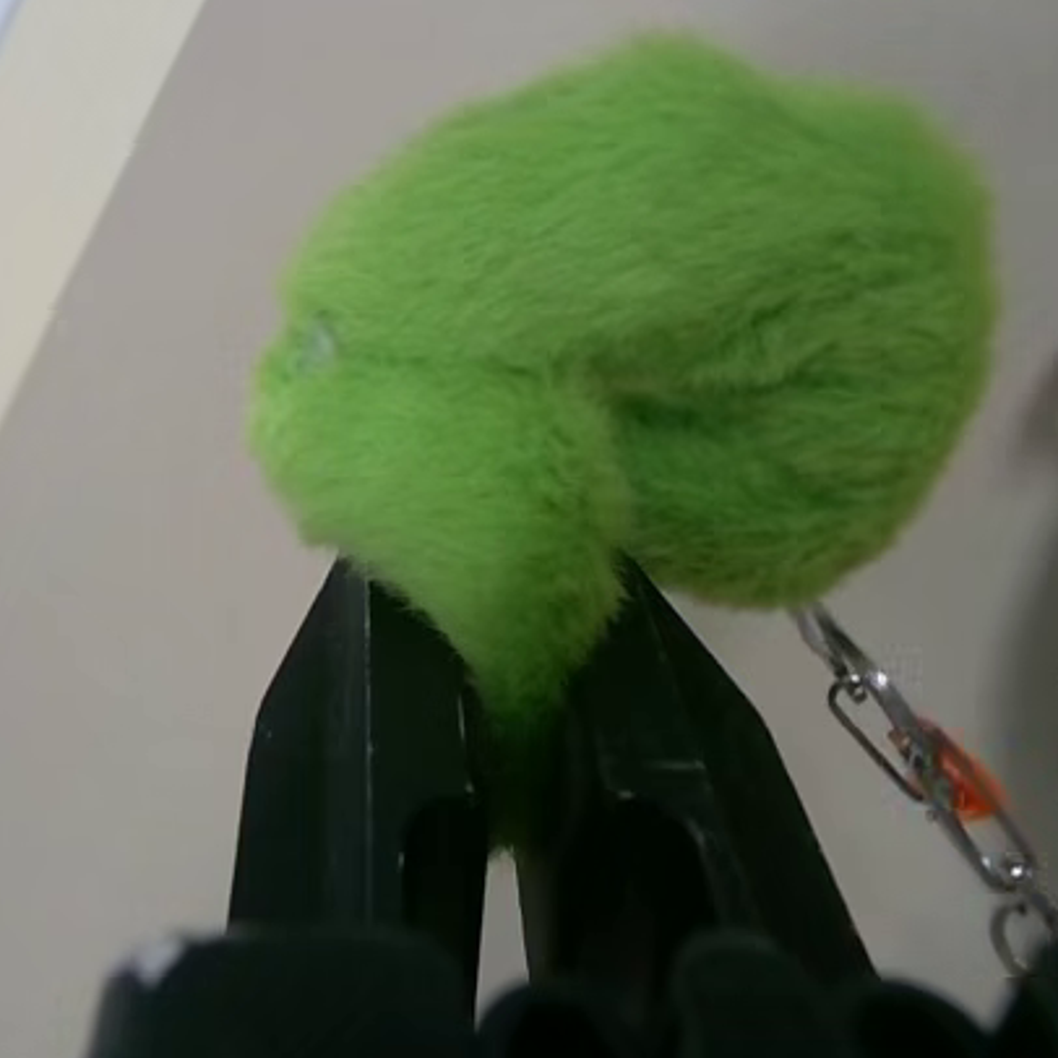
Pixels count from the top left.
- Which direction, right or left, is a sideways-moving arm going if it passes over the fluffy green pom-pom seen at (642, 334) before the small metal clasp seen at (929, 785)?
- Right.
- When a scanner sweeps this picture from top to bottom, does it reach the small metal clasp seen at (929, 785) later than the fluffy green pom-pom seen at (642, 334)?
- Yes.
- If detections are sorted by top-left-origin y in descending order, which comes first, the fluffy green pom-pom seen at (642, 334) or the small metal clasp seen at (929, 785)?
- The small metal clasp.
- To help someone find the small metal clasp seen at (929, 785), should I tell them to look left of the fluffy green pom-pom seen at (642, 334) in the image?
- No.
- If the fluffy green pom-pom seen at (642, 334) and the small metal clasp seen at (929, 785) swapped places, would the fluffy green pom-pom seen at (642, 334) look bigger to the camera afterward?
- No.
- If someone denied that the fluffy green pom-pom seen at (642, 334) is nearer the camera than the small metal clasp seen at (929, 785), would they be right or wrong?
- Wrong.
